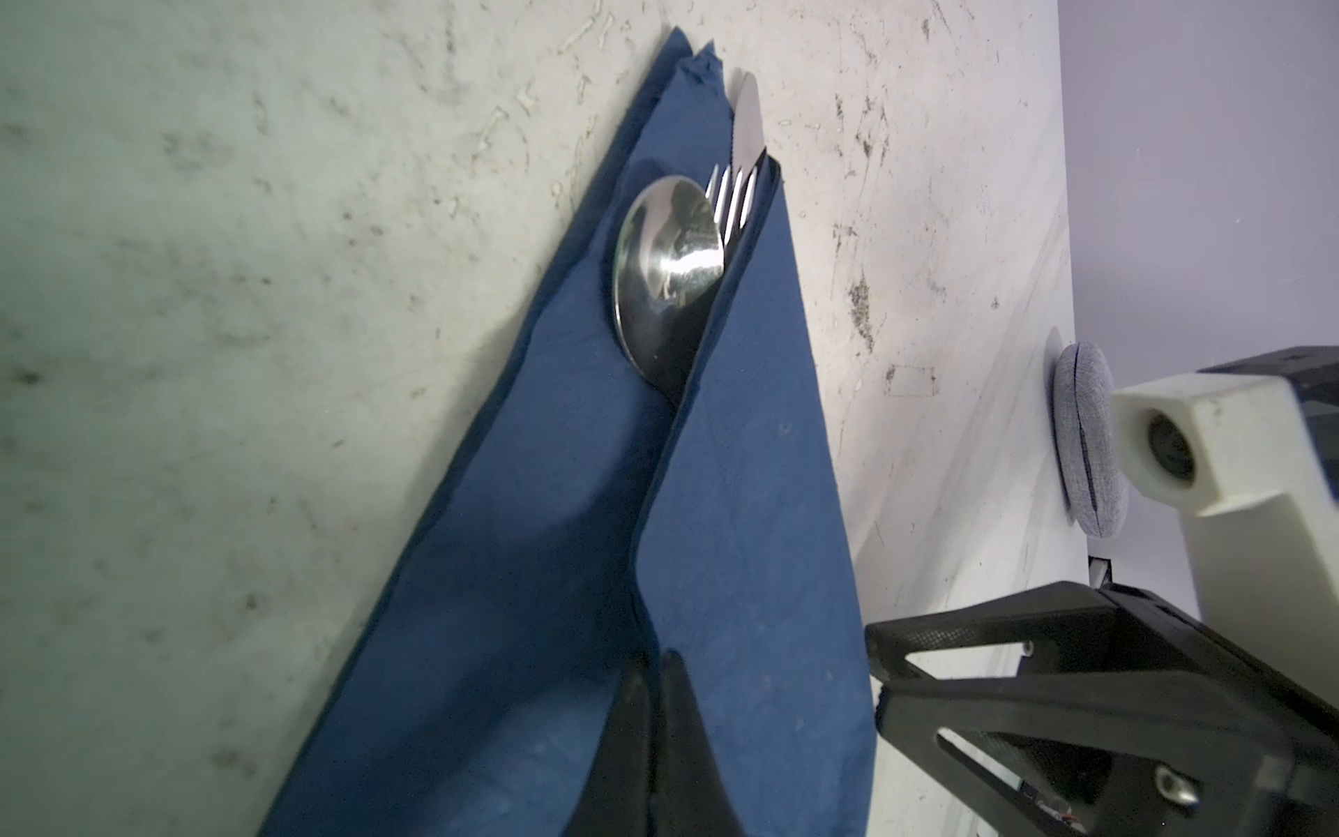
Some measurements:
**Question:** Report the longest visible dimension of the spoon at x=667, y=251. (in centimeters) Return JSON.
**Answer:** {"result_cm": 4.5}

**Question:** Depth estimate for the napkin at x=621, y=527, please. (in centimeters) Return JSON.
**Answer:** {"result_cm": 11.0}

